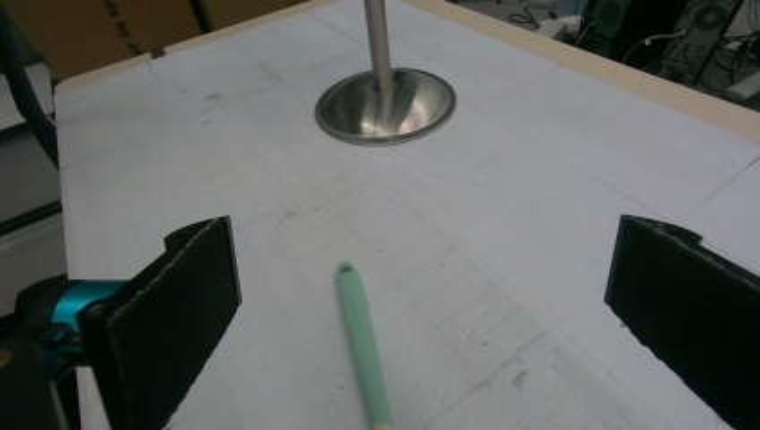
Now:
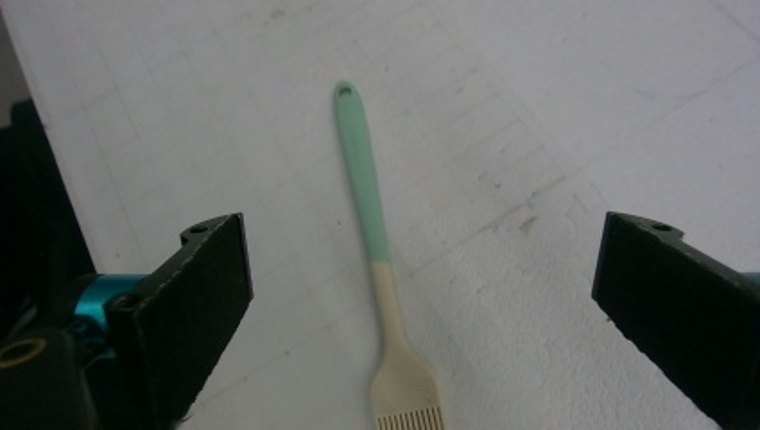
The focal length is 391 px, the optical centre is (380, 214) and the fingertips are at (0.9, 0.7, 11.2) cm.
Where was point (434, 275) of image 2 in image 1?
out of view
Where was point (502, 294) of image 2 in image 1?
out of view
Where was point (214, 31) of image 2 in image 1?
[237, 227]
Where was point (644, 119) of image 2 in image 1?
[599, 280]
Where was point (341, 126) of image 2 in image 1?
[343, 298]
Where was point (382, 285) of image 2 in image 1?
out of view
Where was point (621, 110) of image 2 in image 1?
[578, 273]
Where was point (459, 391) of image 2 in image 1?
out of view
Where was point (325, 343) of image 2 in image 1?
out of view
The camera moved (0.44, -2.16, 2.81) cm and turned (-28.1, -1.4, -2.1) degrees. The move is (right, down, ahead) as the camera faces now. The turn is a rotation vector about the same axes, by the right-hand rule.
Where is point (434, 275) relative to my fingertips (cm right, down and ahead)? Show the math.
Match in image 1: out of view, so can't triangulate
Estimated depth ≈ 19.3 cm
Right of the camera = (x − centre x) × depth ÷ focal length = (434 − 380) × 19.3 ÷ 391 = 2.7 cm
Down from the camera = (y − centre y) × depth ÷ focal length = (275 − 214) × 19.3 ÷ 391 = 3.0 cm
Offset = (right, down, depth) − fingertips = (2.7, 3.0, 19.3) − (0.9, 0.7, 11.2) = (1.8, 2.3, 8.1) cm
Between the fingers? no
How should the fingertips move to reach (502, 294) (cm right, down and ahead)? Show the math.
Match in image 1: out of view, so can't triangulate
Estimated depth ≈ 18.7 cm
Right of the camera = (x − centre x) × depth ÷ focal length = (502 − 380) × 18.7 ÷ 391 = 5.8 cm
Down from the camera = (y − centre y) × depth ÷ focal length = (294 − 214) × 18.7 ÷ 391 = 3.8 cm
Offset = (right, down, depth) − fingertips = (5.8, 3.8, 18.7) − (0.9, 0.7, 11.2) = (4.9, 3.1, 7.5) cm
Between the fingers? no
